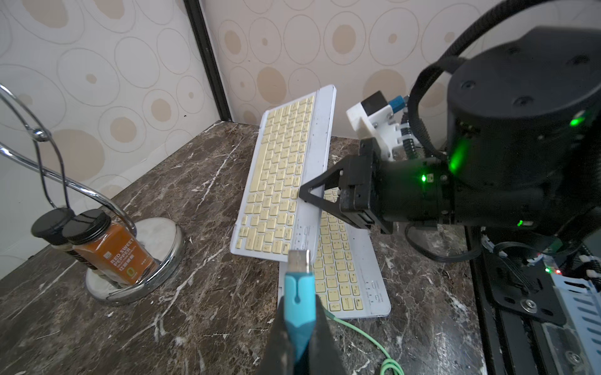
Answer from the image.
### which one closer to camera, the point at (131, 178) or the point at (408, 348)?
point at (408, 348)

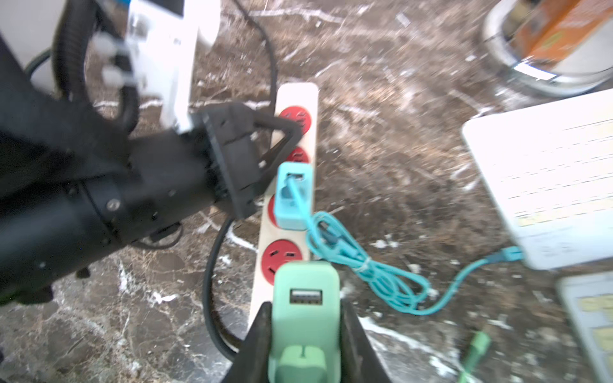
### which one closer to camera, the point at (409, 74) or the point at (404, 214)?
point at (404, 214)

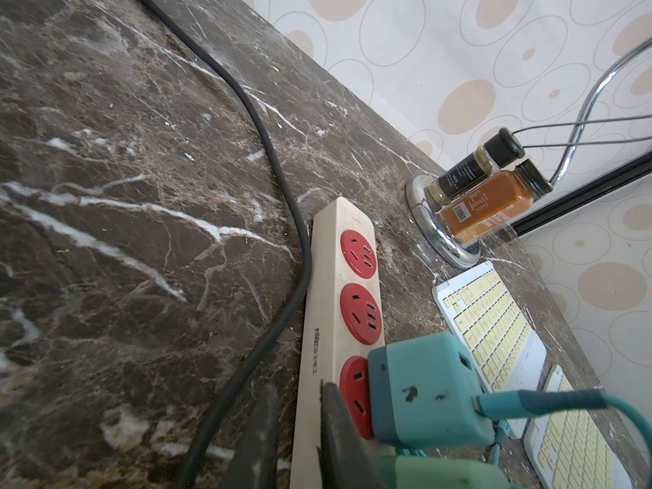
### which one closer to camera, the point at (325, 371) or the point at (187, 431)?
point at (187, 431)

